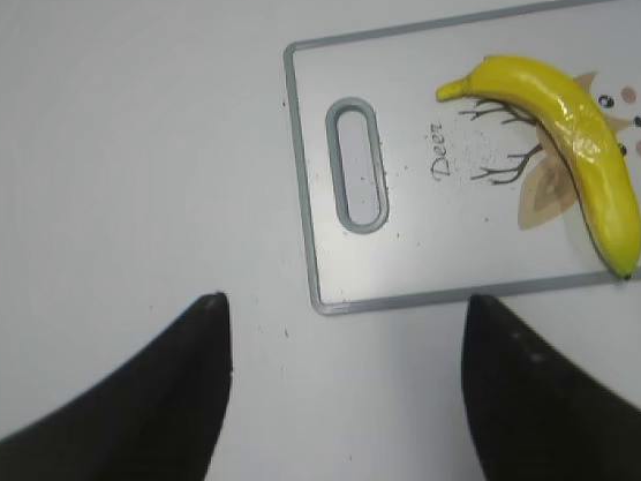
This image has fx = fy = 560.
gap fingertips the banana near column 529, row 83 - 33.1 centimeters
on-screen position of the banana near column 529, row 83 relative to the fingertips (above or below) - above
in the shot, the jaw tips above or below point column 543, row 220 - below
